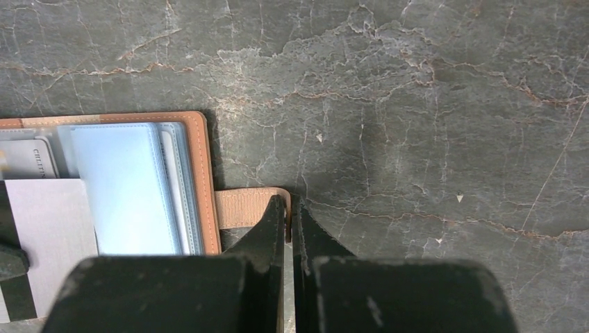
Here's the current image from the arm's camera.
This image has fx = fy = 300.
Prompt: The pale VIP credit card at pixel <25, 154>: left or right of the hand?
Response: Left.

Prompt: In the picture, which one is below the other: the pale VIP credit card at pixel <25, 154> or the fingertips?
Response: The fingertips.

